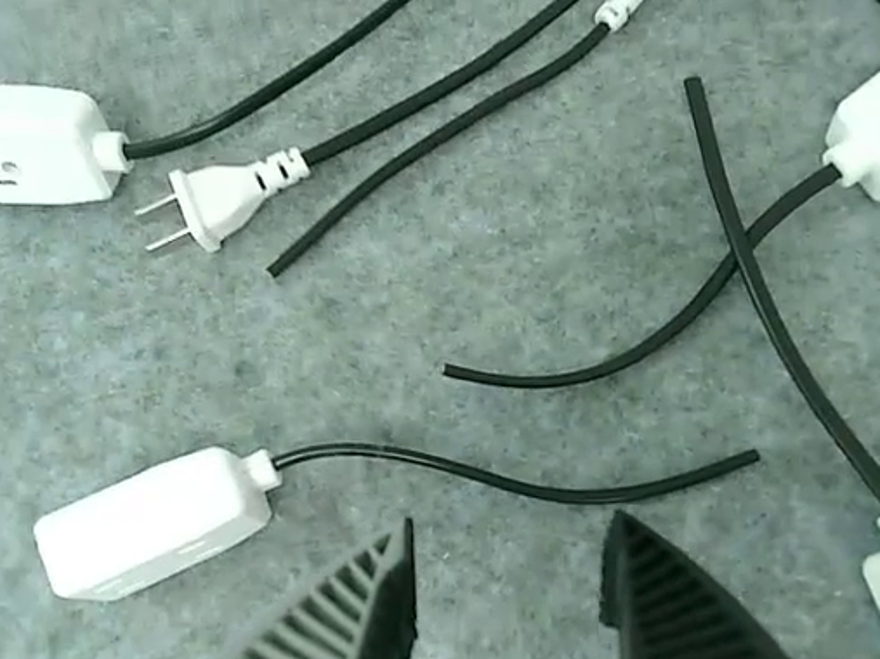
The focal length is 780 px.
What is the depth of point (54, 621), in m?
0.214
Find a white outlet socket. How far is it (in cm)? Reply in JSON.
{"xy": [151, 521], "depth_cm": 19.0}
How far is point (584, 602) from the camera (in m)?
0.203
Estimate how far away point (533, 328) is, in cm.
22.5
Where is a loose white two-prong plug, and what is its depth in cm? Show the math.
Location: (210, 200)
Endpoints: (218, 165), (231, 235)
Size in the image = sqrt((231 - 218)^2 + (235 - 165)^2) = 71 px
Real size ≈ 2.0 cm
Depth = focal length * real size / size in the image = 780 * 2.0 / 71 = 22.0 cm
